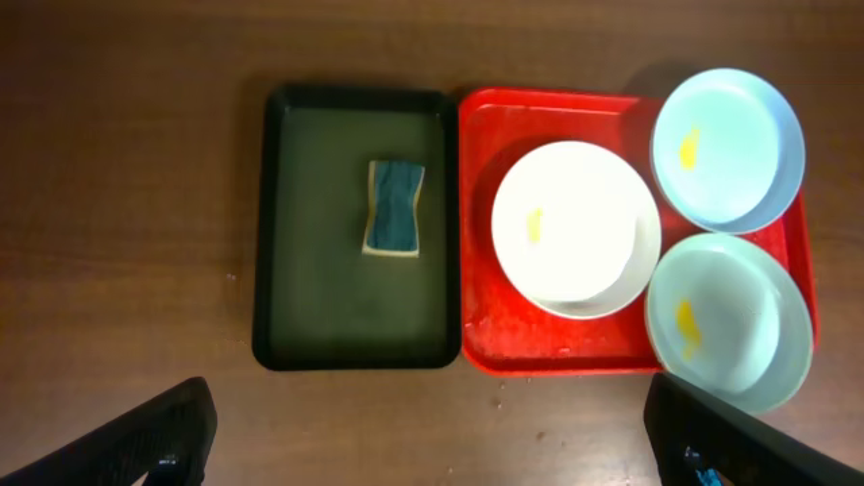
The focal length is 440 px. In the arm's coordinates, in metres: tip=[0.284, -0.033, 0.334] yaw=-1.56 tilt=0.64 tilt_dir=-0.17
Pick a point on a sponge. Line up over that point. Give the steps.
Sponge: at (392, 238)
Spot straight below the gripper: (384, 338)
Error right in the image ~ 0.003 m
Error up in the image ~ 0.095 m
Image right, in the arm's axes = (cos(yaw), sin(yaw)) = (cos(-1.56), sin(-1.56)) = (0.011, -1.000)
Image up, in the arm's axes = (-sin(yaw), cos(yaw)) = (1.000, 0.011)
Move = error right * image right + error up * image up = 0.003 * (0.011, -1.000) + 0.095 * (1.000, 0.011) = (0.095, -0.002) m
New position = tip + move = (0.284, -0.033) + (0.095, -0.002) = (0.379, -0.035) m
Distance to move = sqrt(0.095**2 + (-0.002)**2) = 0.095 m
Already lined up (within 0.02 m)? 0.095 >= 0.02, so no
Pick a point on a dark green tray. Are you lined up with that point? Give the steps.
Dark green tray: at (355, 311)
Spot straight below the gripper: (384, 338)
Error right in the image ~ -0.030 m
Error up in the image ~ 0.026 m
Image right, in the arm's axes = (cos(yaw), sin(yaw)) = (cos(-1.56), sin(-1.56)) = (0.011, -1.000)
Image up, in the arm's axes = (-sin(yaw), cos(yaw)) = (1.000, 0.011)
Move = error right * image right + error up * image up = -0.030 * (0.011, -1.000) + 0.026 * (1.000, 0.011) = (0.026, 0.030) m
New position = tip + move = (0.284, -0.033) + (0.026, 0.030) = (0.310, -0.003) m
Distance to move = sqrt(0.026**2 + 0.030**2) = 0.040 m
Lined up (within 0.02 m)? 0.040 >= 0.02, so no
